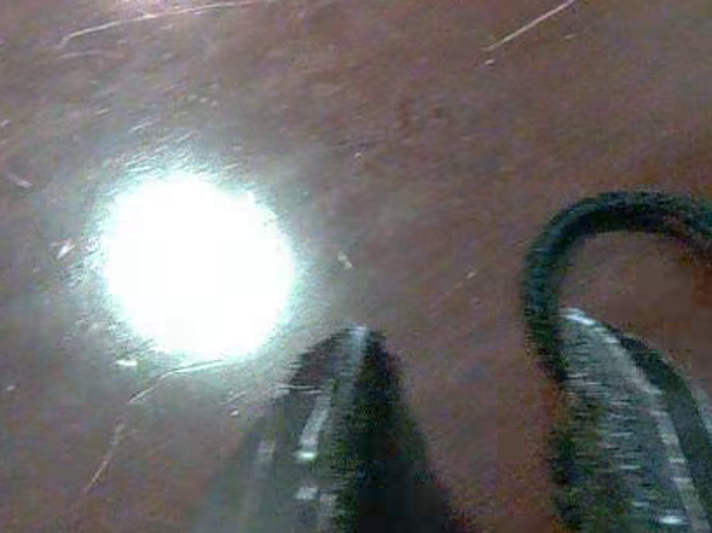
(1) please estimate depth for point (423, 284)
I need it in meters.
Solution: Approximately 0.125 m
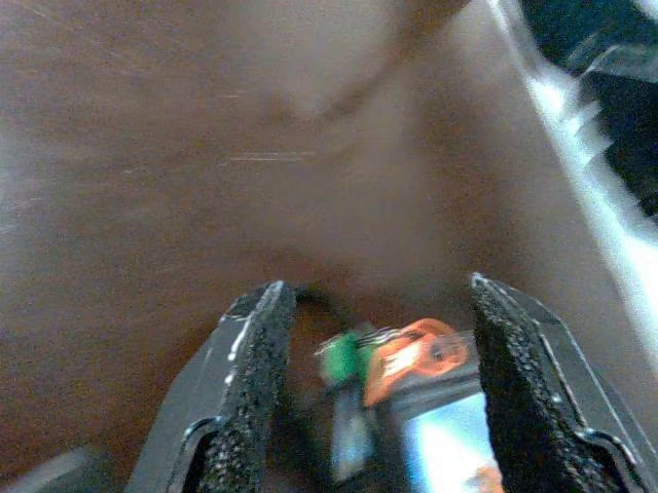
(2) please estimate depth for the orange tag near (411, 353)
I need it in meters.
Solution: Approximately 0.141 m
